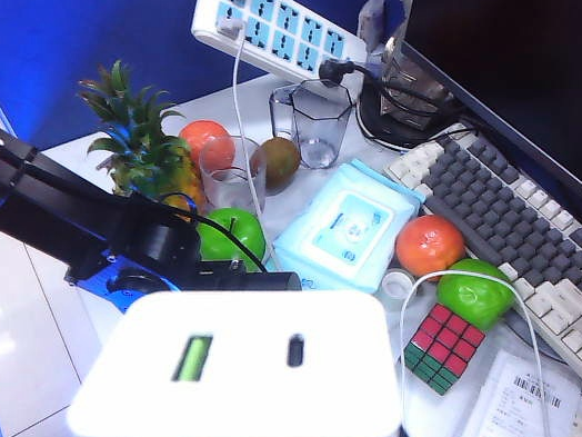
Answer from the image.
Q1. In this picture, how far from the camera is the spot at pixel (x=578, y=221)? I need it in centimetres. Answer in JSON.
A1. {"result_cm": 60.5}

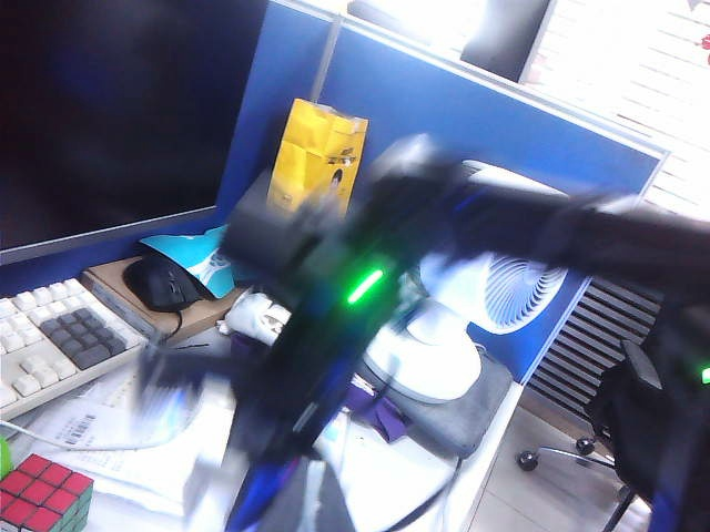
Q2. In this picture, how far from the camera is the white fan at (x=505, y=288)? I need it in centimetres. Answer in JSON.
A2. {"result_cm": 63.3}

